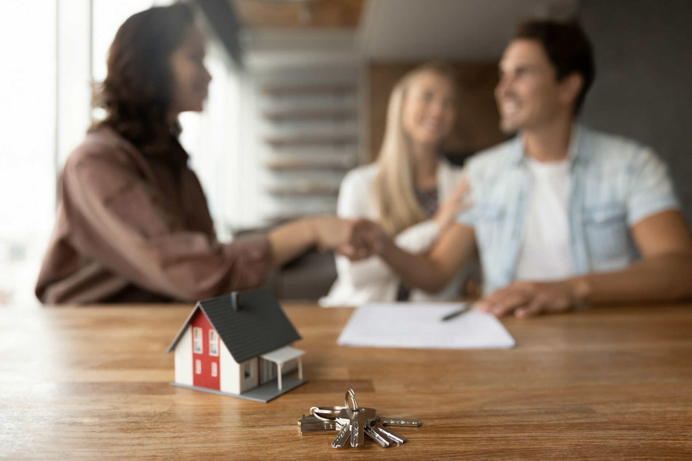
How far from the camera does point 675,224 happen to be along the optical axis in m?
1.33

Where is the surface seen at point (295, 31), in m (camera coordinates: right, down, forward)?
(-0.55, -2.16, 5.30)

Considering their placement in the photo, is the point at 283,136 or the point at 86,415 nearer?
the point at 86,415

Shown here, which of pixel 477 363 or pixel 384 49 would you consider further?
pixel 384 49

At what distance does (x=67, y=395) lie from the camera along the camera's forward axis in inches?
20.0

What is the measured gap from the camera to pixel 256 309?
54 centimetres

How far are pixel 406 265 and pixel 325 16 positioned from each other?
4093 mm

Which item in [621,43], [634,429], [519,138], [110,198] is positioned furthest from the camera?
[621,43]

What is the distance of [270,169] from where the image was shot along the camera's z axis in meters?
6.09

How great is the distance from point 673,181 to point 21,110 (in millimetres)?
2900

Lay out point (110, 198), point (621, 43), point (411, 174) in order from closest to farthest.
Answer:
point (110, 198)
point (411, 174)
point (621, 43)

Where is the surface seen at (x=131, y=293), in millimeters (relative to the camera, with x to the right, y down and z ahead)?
(-522, 154, 1194)

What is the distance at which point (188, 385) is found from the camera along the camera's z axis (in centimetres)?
53

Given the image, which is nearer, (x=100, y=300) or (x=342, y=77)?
(x=100, y=300)

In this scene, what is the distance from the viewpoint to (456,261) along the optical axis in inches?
63.9

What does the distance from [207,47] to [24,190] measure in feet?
3.14

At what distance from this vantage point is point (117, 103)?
46.0 inches

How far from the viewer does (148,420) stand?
17.2 inches

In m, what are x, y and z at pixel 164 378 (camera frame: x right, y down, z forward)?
(-0.21, 0.17, 0.56)

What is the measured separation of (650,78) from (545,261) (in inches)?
70.8

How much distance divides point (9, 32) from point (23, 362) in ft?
4.62

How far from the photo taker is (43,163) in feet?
6.17

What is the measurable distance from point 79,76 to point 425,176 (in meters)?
1.55
